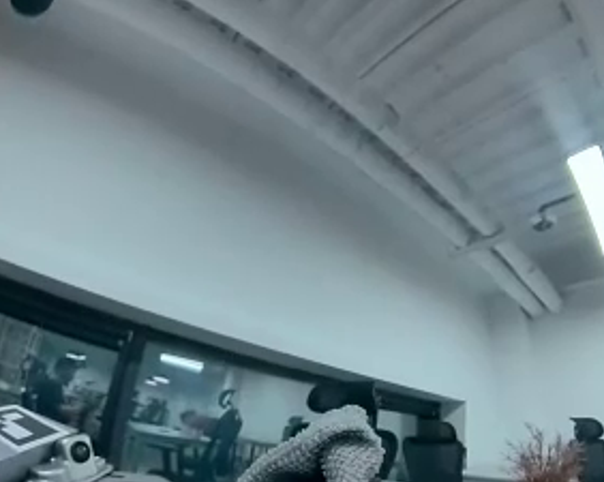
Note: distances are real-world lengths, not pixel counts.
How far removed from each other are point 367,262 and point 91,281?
1.964 meters

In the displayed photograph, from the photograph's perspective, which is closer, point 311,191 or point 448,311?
point 311,191

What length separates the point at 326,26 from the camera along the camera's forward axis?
2017 millimetres

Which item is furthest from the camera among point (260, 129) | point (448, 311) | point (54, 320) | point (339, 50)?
point (448, 311)

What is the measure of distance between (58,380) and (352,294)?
198.7cm

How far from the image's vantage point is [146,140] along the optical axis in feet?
6.546

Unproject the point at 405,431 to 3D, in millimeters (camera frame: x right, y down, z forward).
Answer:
(956, 1764, 2569)

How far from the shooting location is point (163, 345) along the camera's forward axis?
1809 millimetres

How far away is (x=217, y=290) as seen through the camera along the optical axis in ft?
6.184

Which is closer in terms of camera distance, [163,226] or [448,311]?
[163,226]

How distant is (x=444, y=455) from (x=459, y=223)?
191.8 centimetres

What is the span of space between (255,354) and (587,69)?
2.956 metres

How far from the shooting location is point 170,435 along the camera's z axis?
161.2 centimetres

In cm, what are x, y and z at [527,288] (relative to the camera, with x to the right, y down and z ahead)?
(243.5, 41.4, 299.1)

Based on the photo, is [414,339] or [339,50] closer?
[339,50]

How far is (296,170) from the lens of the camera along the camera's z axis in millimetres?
2578

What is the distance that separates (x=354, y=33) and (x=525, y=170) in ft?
5.936

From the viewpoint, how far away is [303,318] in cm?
212.2

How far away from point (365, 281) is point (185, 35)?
6.652 ft

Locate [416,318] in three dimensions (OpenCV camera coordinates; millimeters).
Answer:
(1044, 683, 2774)

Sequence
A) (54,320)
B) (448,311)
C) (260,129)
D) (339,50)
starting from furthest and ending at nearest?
1. (448,311)
2. (260,129)
3. (339,50)
4. (54,320)

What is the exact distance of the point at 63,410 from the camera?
1.368 metres

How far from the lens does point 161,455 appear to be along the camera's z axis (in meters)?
1.540
